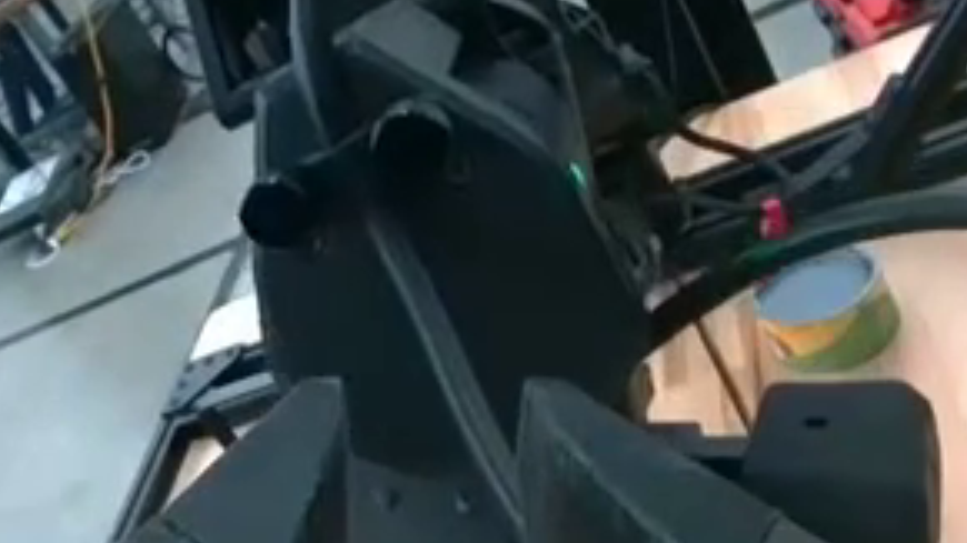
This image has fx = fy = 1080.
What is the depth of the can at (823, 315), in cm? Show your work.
Real span ≈ 5.9 cm
Edges: (771, 340), (886, 287)
Apparent span = √((886 − 771)² + (340 − 287)²) = 127 px
Depth = focal length × real span ÷ apparent span = 1080 × 5.9 ÷ 127 = 50.2 cm
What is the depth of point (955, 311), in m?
0.519
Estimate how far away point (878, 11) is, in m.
1.736
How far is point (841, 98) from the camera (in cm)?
71.6
